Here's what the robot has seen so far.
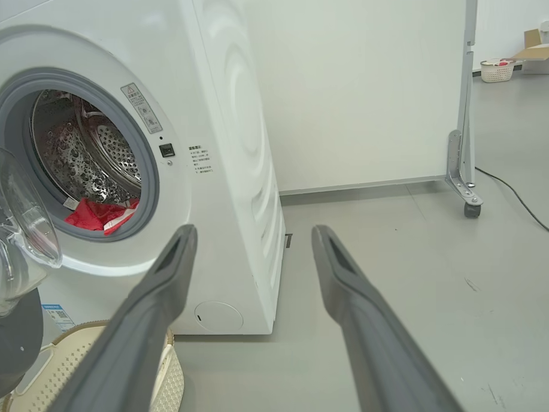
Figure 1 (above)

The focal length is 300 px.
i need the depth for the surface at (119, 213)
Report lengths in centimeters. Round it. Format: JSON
{"result_cm": 56}
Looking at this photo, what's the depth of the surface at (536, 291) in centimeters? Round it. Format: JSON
{"result_cm": 60}
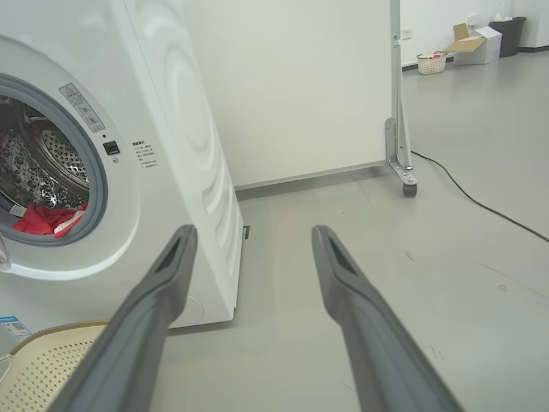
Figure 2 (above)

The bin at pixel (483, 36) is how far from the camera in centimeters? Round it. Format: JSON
{"result_cm": 204}
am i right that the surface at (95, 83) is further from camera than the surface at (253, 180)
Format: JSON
{"result": false}
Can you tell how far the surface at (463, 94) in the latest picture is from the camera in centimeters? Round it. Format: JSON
{"result_cm": 162}
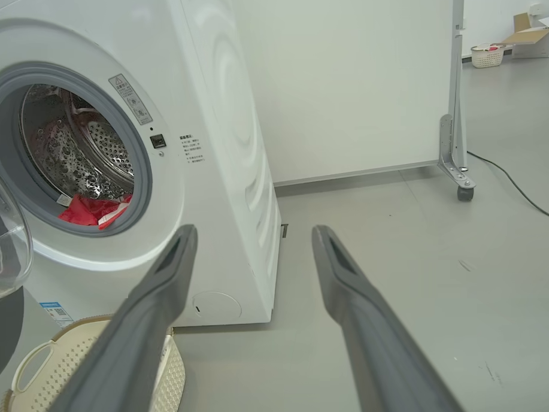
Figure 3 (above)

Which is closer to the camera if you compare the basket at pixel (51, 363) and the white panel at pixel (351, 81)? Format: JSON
{"result": "basket"}
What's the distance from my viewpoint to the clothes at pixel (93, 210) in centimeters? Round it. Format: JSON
{"result_cm": 56}
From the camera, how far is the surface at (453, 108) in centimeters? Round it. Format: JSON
{"result_cm": 91}
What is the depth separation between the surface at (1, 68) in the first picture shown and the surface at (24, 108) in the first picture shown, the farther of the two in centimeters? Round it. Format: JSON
{"result_cm": 7}
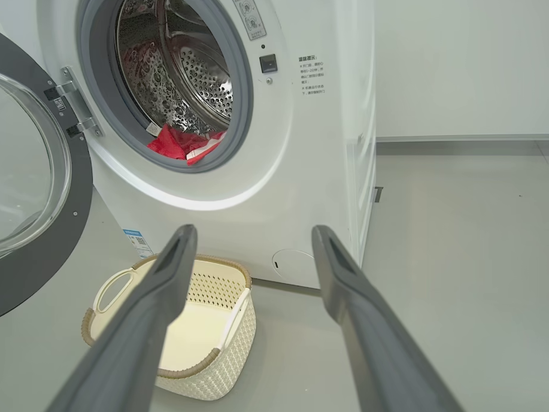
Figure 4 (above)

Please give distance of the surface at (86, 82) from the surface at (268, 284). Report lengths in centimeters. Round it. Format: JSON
{"result_cm": 51}
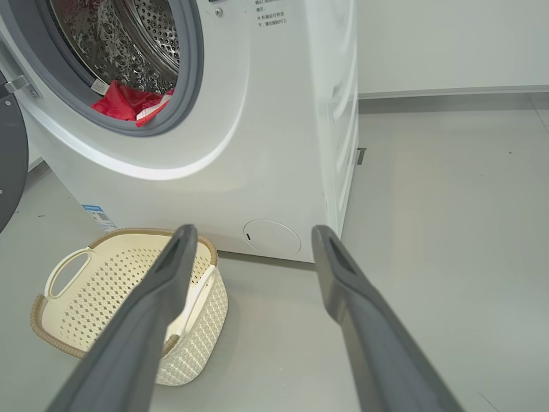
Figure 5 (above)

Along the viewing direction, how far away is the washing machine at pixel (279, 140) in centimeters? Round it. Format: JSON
{"result_cm": 36}
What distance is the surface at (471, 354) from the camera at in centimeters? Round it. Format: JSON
{"result_cm": 38}
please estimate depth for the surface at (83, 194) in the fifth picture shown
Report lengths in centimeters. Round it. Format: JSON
{"result_cm": 57}
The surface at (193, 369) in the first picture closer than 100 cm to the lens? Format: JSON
{"result": true}
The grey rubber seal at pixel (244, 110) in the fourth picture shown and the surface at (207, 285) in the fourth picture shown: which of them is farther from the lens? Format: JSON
{"result": "surface at (207, 285) in the fourth picture shown"}
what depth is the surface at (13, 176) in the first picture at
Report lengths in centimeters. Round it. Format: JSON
{"result_cm": 38}
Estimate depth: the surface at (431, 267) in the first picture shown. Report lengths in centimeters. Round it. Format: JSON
{"result_cm": 71}
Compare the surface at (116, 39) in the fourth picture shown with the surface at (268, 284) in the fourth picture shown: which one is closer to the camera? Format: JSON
{"result": "surface at (116, 39) in the fourth picture shown"}
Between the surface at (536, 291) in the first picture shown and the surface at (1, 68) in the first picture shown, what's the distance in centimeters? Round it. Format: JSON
{"result_cm": 99}
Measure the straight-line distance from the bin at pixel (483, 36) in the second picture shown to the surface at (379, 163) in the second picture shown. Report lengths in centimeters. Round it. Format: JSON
{"result_cm": 172}
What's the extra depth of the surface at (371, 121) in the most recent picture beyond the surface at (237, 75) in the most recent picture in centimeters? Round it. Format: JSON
{"result_cm": 53}
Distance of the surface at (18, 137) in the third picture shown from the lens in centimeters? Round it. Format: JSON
{"result_cm": 49}
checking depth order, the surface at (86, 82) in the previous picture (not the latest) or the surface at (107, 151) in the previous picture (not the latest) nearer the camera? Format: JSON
{"result": "surface at (86, 82) in the previous picture (not the latest)"}
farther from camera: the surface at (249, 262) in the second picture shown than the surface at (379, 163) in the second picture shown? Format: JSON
{"result": false}
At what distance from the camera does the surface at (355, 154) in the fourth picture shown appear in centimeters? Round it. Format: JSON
{"result_cm": 45}
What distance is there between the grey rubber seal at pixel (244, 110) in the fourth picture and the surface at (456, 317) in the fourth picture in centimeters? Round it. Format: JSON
{"result_cm": 46}
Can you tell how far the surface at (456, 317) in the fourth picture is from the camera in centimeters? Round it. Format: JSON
{"result_cm": 50}
